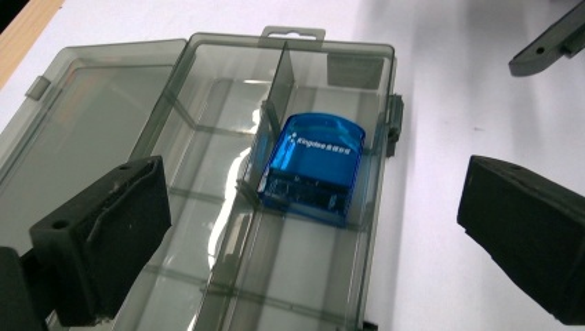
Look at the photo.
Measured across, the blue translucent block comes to 47 millimetres.
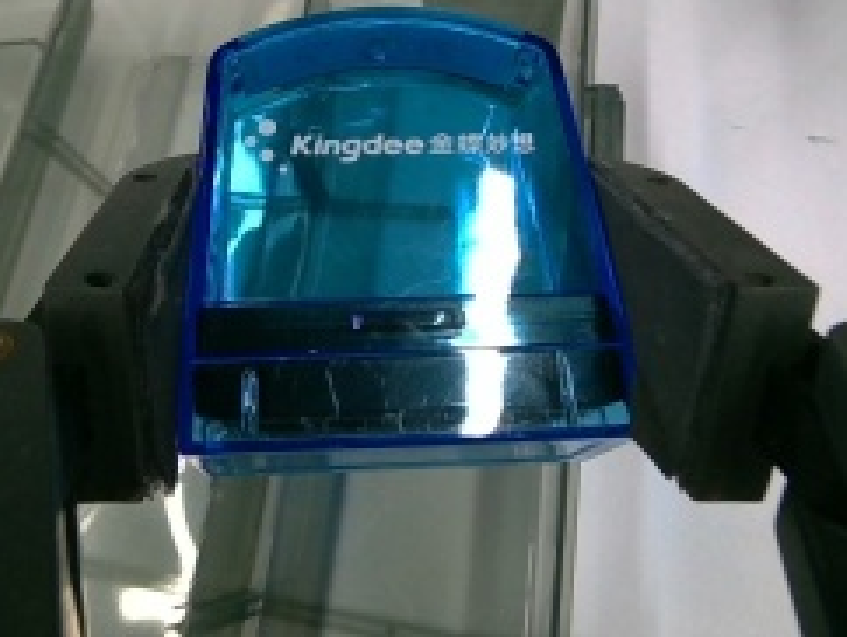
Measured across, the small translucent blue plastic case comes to 50 millimetres.
